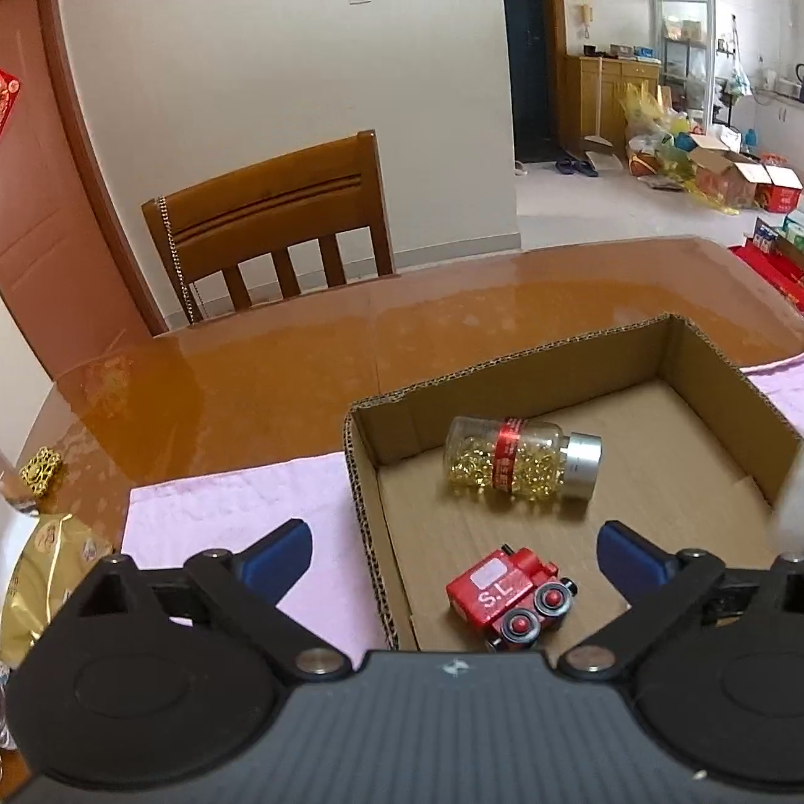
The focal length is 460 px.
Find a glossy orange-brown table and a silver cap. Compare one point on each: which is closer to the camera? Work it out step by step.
Glossy orange-brown table: at (337, 333), depth ≈ 45.1 cm
Silver cap: at (583, 466), depth ≈ 25.4 cm
Compare the depths: 25.4 < 45.1
Closer: silver cap
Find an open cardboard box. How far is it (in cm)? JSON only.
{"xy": [733, 395], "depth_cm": 27.0}
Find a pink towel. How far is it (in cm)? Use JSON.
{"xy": [238, 514], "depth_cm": 30.8}
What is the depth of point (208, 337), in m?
0.47
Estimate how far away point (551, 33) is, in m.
2.67
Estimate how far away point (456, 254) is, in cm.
209.2
